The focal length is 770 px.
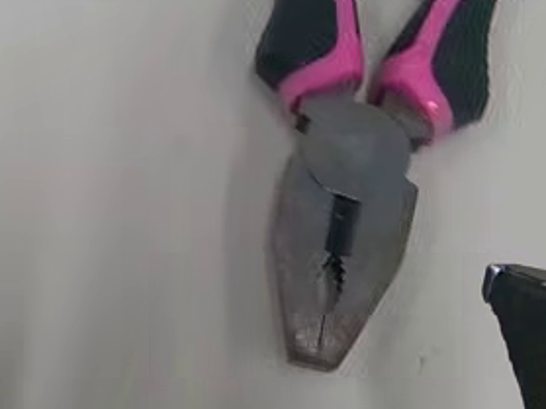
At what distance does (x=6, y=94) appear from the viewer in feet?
0.560

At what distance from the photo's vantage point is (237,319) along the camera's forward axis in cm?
15.8

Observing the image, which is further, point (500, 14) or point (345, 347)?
point (500, 14)

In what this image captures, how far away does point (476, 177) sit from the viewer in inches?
6.77

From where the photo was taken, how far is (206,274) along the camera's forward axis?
0.528ft

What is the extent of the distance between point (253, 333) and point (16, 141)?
68 millimetres

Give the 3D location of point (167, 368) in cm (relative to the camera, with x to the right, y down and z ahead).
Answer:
(-2.1, 3.3, 15.3)

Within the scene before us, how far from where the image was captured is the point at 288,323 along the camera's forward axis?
0.138 metres

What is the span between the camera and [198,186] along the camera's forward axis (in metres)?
0.168

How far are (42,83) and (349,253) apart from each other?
0.273ft

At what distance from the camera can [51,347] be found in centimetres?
15.2

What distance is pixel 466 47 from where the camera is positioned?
6.49 inches

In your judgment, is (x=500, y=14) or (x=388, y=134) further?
(x=500, y=14)

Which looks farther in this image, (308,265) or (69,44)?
(69,44)

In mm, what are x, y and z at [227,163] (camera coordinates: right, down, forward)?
(-10, -9, 170)

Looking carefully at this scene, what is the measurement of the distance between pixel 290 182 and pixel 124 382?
0.052 m

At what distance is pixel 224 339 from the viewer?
0.514ft

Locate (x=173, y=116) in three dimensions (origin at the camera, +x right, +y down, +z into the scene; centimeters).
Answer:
(-2.3, -2.0, 17.3)

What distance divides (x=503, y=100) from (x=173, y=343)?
0.090 metres
